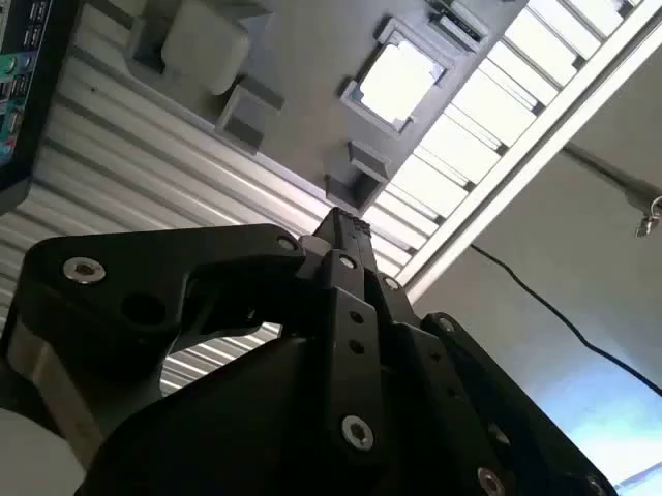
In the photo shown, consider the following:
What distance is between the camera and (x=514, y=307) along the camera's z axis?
1.50 m

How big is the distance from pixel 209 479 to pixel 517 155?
1.162 feet

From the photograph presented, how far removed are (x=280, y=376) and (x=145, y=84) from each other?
30.0 cm

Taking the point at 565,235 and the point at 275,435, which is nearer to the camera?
the point at 275,435

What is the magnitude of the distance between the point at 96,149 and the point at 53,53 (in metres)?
0.08

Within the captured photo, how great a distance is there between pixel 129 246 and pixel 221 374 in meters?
0.03

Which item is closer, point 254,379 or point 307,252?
point 254,379

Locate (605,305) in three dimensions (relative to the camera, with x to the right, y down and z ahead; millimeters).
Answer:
(1016, 214, 1494)

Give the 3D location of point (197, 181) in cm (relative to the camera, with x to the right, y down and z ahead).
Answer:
(-11.4, -5.7, 35.0)

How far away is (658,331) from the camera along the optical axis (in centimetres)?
157.2

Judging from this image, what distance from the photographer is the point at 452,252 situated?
1.277ft

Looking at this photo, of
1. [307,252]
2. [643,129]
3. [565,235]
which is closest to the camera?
[307,252]

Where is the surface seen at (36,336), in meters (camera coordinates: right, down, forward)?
(-0.049, 0.015, 0.068)

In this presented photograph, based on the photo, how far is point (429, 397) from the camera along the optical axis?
7.7 cm

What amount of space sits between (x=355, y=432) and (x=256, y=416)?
0.053 ft

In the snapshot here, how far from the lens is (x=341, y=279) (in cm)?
10.6

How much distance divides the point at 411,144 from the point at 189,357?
33.4 cm

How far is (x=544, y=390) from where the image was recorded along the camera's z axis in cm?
177.6

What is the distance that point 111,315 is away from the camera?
64 millimetres

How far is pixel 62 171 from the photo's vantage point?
34.1 centimetres

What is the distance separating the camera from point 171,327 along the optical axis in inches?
2.69

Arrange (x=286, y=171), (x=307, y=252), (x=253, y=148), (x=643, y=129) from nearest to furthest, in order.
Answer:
(x=307, y=252)
(x=253, y=148)
(x=286, y=171)
(x=643, y=129)

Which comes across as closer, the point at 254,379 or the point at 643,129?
the point at 254,379
